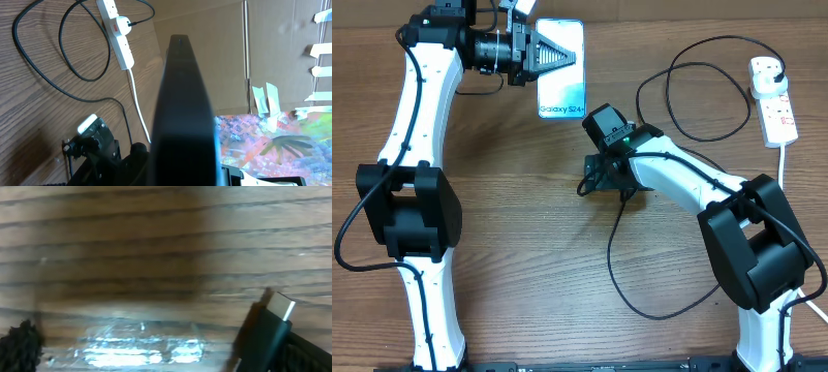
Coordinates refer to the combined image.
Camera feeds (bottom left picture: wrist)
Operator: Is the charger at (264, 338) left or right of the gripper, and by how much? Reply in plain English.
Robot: 1.5 inches to the right, more or less.
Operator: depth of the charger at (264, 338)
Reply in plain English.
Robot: I'd estimate 3.7 inches.
